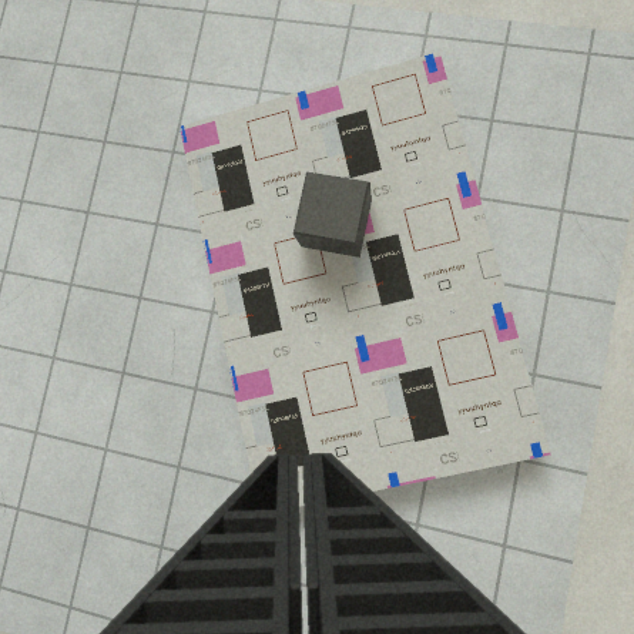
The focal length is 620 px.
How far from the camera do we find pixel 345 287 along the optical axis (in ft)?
0.943

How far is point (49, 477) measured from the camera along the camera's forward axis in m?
0.308

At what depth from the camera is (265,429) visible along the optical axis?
285 mm

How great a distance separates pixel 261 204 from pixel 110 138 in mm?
96

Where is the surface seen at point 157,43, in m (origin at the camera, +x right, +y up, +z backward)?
(-0.085, 0.146, -0.326)

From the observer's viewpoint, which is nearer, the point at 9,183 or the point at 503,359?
the point at 503,359

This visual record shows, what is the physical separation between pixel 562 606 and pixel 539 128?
217mm

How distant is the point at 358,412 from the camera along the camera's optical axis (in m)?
0.280

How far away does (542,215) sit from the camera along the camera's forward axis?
29.3 cm

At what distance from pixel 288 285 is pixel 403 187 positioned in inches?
2.78

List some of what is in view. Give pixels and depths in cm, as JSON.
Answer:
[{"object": "book", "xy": [381, 321], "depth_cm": 28.4}, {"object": "block", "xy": [332, 214], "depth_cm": 26.3}]

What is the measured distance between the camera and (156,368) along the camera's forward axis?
307 mm

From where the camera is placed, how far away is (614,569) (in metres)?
0.275

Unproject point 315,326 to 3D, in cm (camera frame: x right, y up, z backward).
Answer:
(-0.1, -0.5, -28.7)

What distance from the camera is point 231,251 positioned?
0.296 meters

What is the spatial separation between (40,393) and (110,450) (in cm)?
4.8
